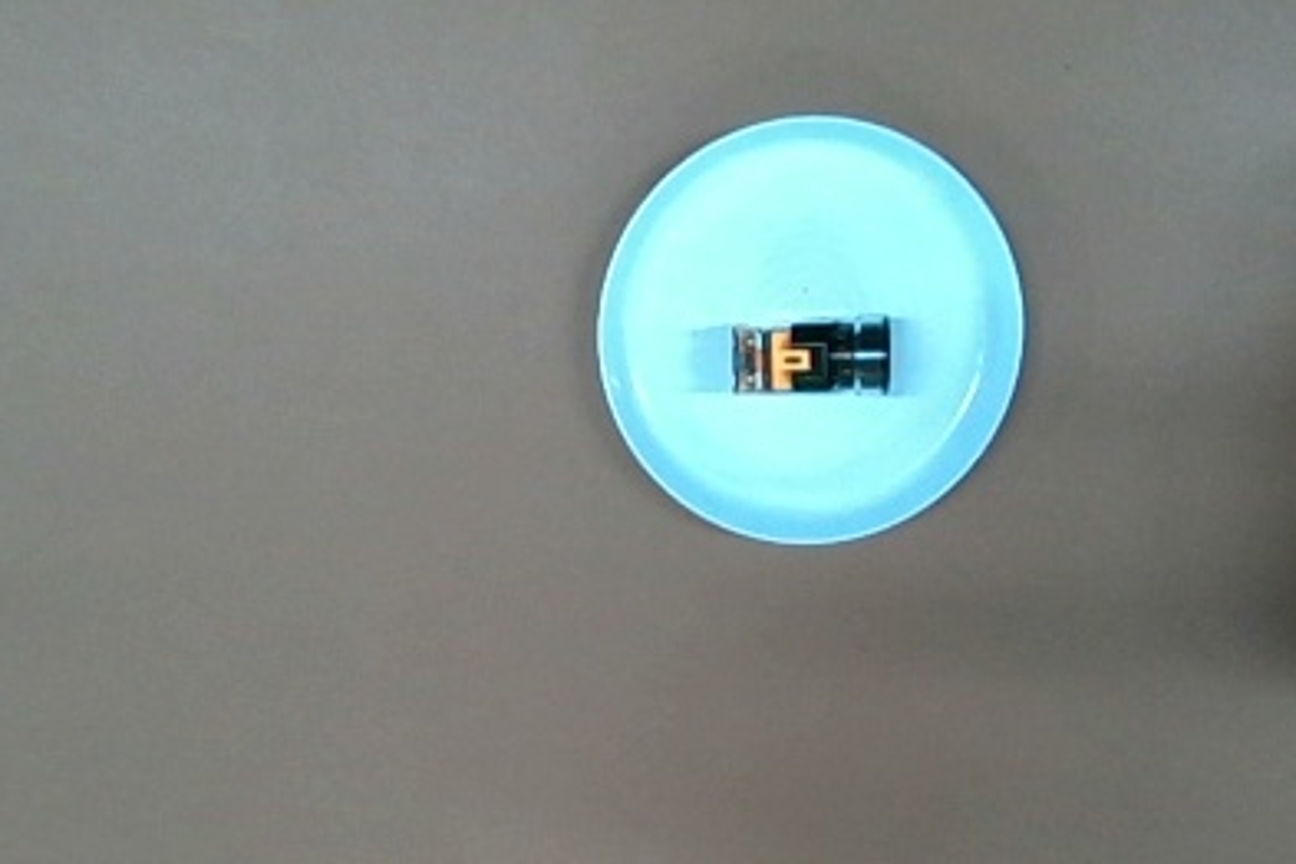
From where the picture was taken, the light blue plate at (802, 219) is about 563 mm away.
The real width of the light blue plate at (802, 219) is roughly 185 mm.
